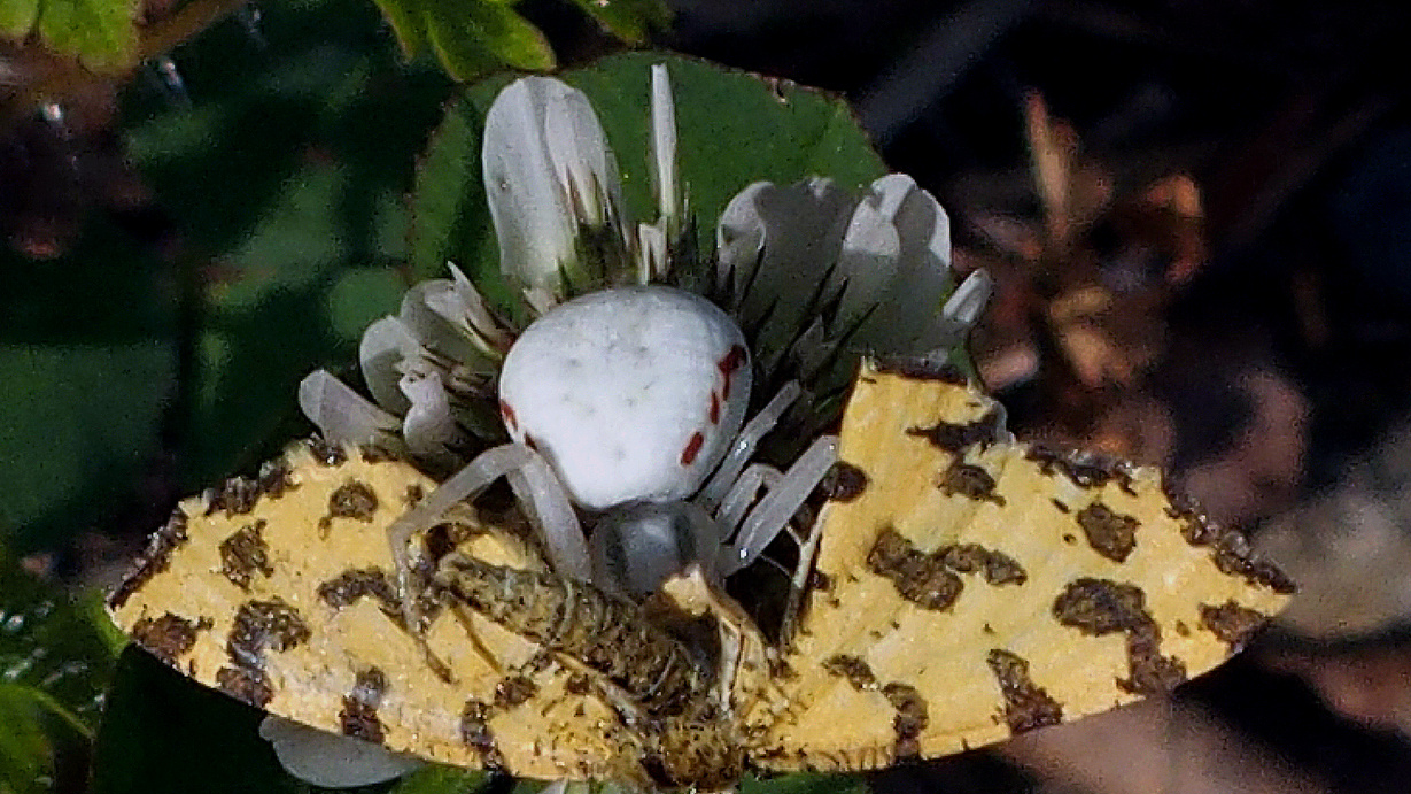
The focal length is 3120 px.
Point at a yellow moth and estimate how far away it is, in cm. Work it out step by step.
Location: (691, 672)
Edges: (130, 626), (1289, 590)
Size in pixels = √((1289 − 130)² + (626 − 590)²) = 1160 px
Actual size ≈ 2.4 cm
Depth = focal length × actual size ÷ size in pixels = 3120 × 2.4 ÷ 1160 = 6.5 cm
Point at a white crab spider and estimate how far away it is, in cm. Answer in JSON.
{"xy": [636, 444], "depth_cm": 6.6}
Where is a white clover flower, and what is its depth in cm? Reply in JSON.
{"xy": [633, 411], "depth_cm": 6.6}
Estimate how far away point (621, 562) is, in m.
0.068
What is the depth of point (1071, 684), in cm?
6.5
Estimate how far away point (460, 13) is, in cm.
7.7
